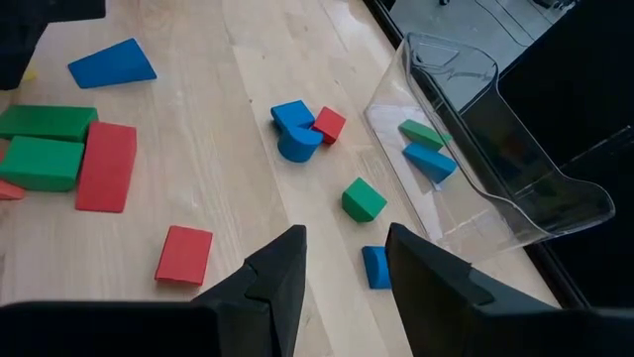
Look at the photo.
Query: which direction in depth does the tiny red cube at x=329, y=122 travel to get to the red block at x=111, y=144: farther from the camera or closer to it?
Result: Closer
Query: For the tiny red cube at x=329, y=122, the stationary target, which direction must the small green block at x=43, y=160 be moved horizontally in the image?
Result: Right
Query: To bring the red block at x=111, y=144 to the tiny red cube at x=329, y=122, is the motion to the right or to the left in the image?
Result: Right
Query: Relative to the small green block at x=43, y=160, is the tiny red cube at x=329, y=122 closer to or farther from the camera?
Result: Farther
